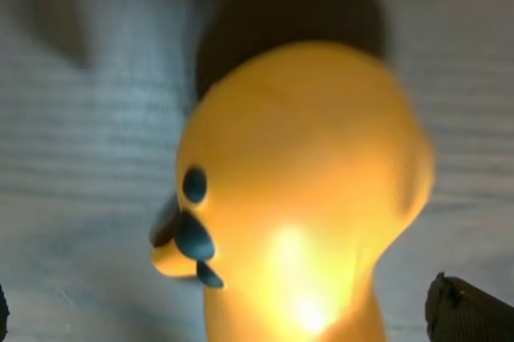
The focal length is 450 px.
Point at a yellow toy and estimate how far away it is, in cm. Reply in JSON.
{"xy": [305, 155], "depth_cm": 9.6}
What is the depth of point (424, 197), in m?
0.114
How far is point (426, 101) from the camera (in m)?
0.153
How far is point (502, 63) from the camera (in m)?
0.147
